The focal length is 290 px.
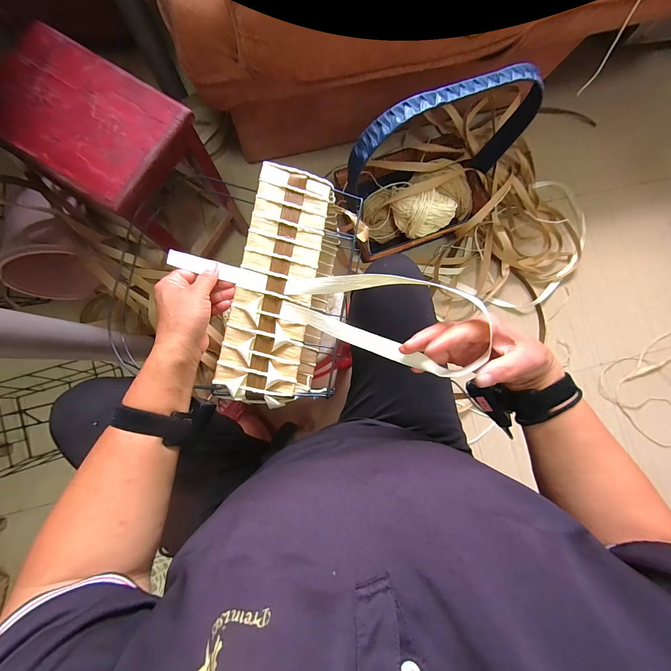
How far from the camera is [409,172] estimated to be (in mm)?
876

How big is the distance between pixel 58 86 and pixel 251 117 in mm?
384

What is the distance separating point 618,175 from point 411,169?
0.795m

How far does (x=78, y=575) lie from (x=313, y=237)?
0.417 m

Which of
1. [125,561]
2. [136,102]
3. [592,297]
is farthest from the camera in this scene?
[592,297]

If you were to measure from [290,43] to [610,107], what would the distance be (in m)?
1.288

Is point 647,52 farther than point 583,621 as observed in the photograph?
Yes

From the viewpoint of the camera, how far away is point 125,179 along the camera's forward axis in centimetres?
48.0

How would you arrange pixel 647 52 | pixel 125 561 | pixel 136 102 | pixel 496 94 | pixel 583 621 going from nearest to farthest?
pixel 583 621 < pixel 125 561 < pixel 136 102 < pixel 496 94 < pixel 647 52

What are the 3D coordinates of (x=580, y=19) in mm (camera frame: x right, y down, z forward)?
(555, -716, 656)

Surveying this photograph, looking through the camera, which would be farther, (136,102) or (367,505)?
(136,102)

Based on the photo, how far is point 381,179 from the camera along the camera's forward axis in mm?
909

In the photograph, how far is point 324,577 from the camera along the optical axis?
19.5 centimetres

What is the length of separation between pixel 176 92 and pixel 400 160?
28.64 inches

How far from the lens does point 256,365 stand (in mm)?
377

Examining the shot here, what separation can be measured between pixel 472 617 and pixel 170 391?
309 millimetres

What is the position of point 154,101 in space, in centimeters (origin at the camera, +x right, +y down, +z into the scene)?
(-30.9, -40.2, 49.6)

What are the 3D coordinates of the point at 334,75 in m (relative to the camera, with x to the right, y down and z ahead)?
(-0.001, -0.507, 0.565)

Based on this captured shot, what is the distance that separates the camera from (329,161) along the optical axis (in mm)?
1003

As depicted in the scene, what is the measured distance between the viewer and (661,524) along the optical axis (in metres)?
0.281

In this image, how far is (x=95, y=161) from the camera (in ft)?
1.585

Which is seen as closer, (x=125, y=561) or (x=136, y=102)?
(x=125, y=561)

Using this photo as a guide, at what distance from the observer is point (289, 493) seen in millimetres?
254
